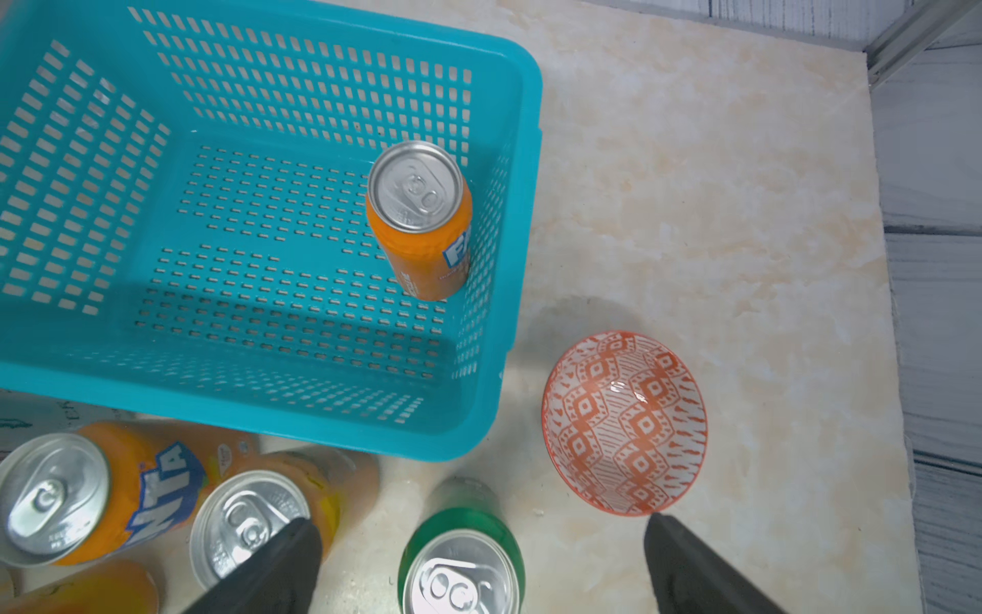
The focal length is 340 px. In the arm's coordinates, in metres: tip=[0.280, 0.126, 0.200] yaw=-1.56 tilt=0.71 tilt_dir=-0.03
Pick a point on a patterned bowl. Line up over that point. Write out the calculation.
Patterned bowl: at (625, 429)
Spot straight below the gripper: (477, 453)
Gap right in the picture ≈ 0.119 m
Gap up in the picture ≈ 0.019 m
Picture right, in the arm's axes = (cos(yaw), sin(yaw)) = (cos(-1.56), sin(-1.56)) = (0.011, -1.000)
Picture up, in the arm's axes = (-sin(yaw), cos(yaw)) = (1.000, 0.011)
Move = gap right × picture right + gap up × picture up = 0.119 × (0.011, -1.000) + 0.019 × (1.000, 0.011) = (0.020, -0.119) m
Goal = tip + move = (0.280, 0.126) + (0.020, -0.119) = (0.300, 0.007) m
Length of the move = √(0.020² + (-0.119)²) = 0.121 m
Lined up already (within 0.02 m)? 0.121 ≥ 0.02, so no
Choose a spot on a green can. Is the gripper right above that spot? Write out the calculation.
Green can: at (462, 568)
Spot straight below the gripper: (477, 453)
Gap right in the picture ≈ -0.008 m
Gap up in the picture ≈ -0.039 m
Picture right, in the arm's axes = (cos(yaw), sin(yaw)) = (cos(-1.56), sin(-1.56)) = (0.011, -1.000)
Picture up, in the arm's axes = (-sin(yaw), cos(yaw)) = (1.000, 0.011)
Move = gap right × picture right + gap up × picture up = -0.008 × (0.011, -1.000) + (-0.039) × (1.000, 0.011) = (-0.039, 0.008) m
Goal = tip + move = (0.280, 0.126) + (-0.039, 0.008) = (0.241, 0.134) m
Length of the move = √((-0.039)² + 0.008²) = 0.040 m
Lined up (within 0.02 m)? 0.040 ≥ 0.02, so no
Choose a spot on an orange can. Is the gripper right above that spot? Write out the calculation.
Orange can: at (421, 203)
Spot straight below the gripper: (477, 453)
Gap right in the picture ≈ -0.037 m
Gap up in the picture ≈ 0.134 m
Picture right, in the arm's axes = (cos(yaw), sin(yaw)) = (cos(-1.56), sin(-1.56)) = (0.011, -1.000)
Picture up, in the arm's axes = (-sin(yaw), cos(yaw)) = (1.000, 0.011)
Move = gap right × picture right + gap up × picture up = -0.037 × (0.011, -1.000) + 0.134 × (1.000, 0.011) = (0.134, 0.038) m
Goal = tip + move = (0.280, 0.126) + (0.134, 0.038) = (0.414, 0.164) m
Length of the move = √(0.134² + 0.038²) = 0.139 m
Lined up (within 0.02 m)? 0.139 ≥ 0.02, so no
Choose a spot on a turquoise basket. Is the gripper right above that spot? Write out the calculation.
Turquoise basket: at (202, 295)
Spot straight below the gripper: (477, 453)
Gap right in the picture ≈ -0.236 m
Gap up in the picture ≈ 0.117 m
Picture right, in the arm's axes = (cos(yaw), sin(yaw)) = (cos(-1.56), sin(-1.56)) = (0.011, -1.000)
Picture up, in the arm's axes = (-sin(yaw), cos(yaw)) = (1.000, 0.011)
Move = gap right × picture right + gap up × picture up = -0.236 × (0.011, -1.000) + 0.117 × (1.000, 0.011) = (0.114, 0.237) m
Goal = tip + move = (0.280, 0.126) + (0.114, 0.237) = (0.394, 0.363) m
Length of the move = √(0.114² + 0.237²) = 0.263 m
Lined up (within 0.02 m)? 0.263 ≥ 0.02, so no
